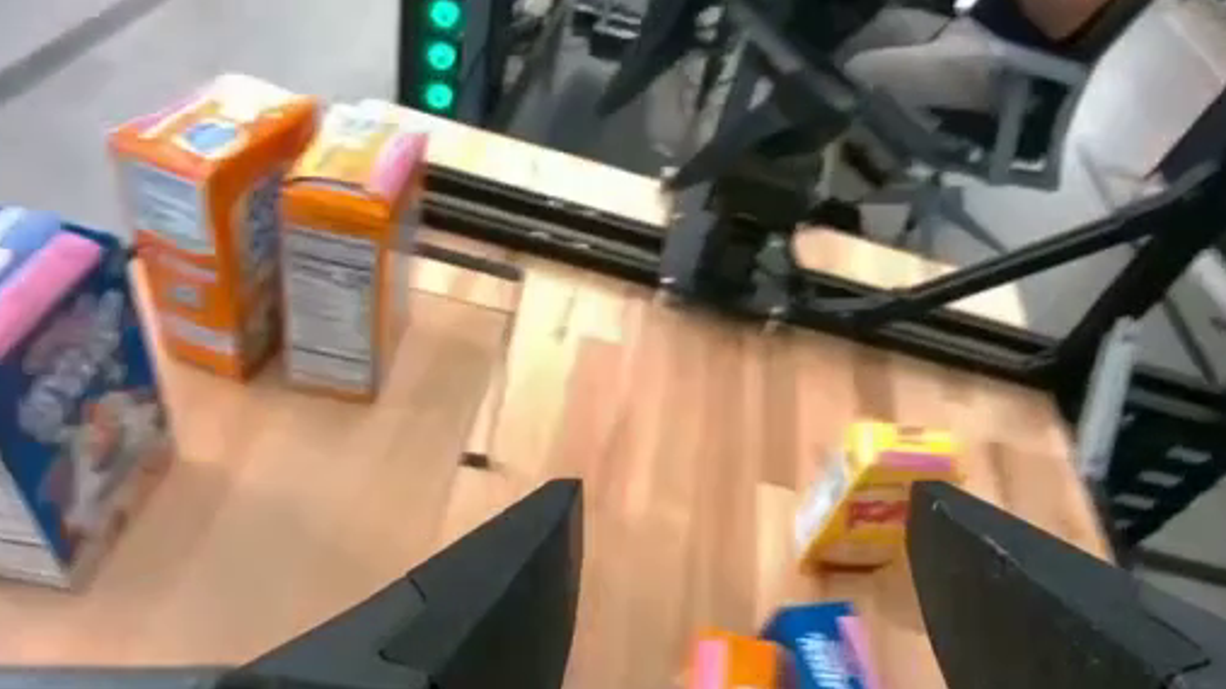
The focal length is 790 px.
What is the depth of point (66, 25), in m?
2.215
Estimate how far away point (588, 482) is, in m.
0.577
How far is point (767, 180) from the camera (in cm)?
64.7
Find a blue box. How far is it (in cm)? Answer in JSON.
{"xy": [37, 424], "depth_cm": 24.3}
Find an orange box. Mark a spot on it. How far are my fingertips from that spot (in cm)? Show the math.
Where the fingertips would meet: at (757, 518), depth: about 11.0 cm
Orange box: at (204, 155), depth: about 29.7 cm
Forward = object depth - fingertip depth = 29.7 - 11.0 = 18.7 cm
Right of the fingertips: about -19.4 cm
Down from the fingertips: about -10.5 cm
Distance = sqrt(forward^2 + right^2 + down^2) = sqrt(18.7^2 + (-19.4)^2 + (-10.5)^2) = 28.9 cm
